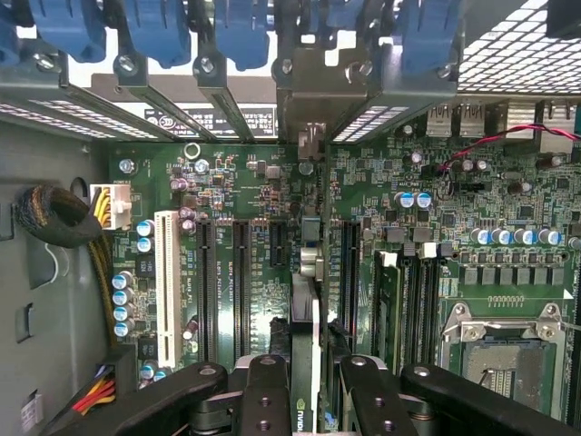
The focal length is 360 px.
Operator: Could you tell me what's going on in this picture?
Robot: A black robotic gripper reaches into an open computer case, holding a thin card-like part over a green motherboard with expansion slots, capacitors and a CPU socket.
Operator: Find the depth of the point seen at (308,337).
Robot: About 0.131 m.
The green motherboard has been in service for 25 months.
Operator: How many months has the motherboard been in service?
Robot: The motherboard has been in service for 25 months.
Operator: Which is further into the scene, the spot at pixel (44,19) or the spot at pixel (197,280)?
Robot: The spot at pixel (197,280).
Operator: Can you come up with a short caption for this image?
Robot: Gripper working inside a computer case
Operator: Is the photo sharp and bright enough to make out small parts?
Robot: Yes, it is well lit and mostly in focus, so many small components can be made out.
